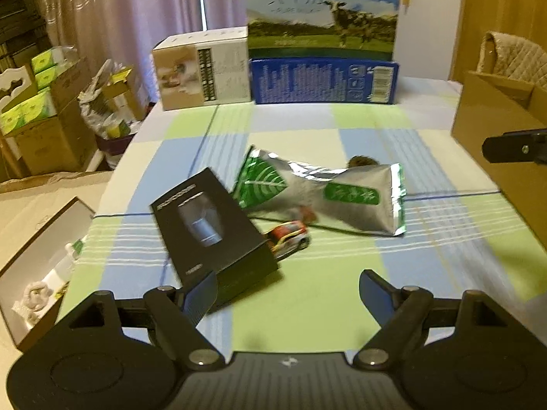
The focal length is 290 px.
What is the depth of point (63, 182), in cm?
80.4
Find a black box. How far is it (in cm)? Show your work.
Pixel: (205, 230)
Edge pixels: (172, 263), (246, 215)
Size in pixels = √((246 − 172)² + (263 − 215)²) = 88 px
Real size ≈ 7.5 cm
Depth = focal length × real size / size in pixels = 290 × 7.5 / 88 = 24.7 cm
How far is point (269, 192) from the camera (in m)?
0.310
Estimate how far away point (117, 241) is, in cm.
29.1
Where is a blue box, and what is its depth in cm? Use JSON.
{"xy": [278, 79], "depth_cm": 49.6}
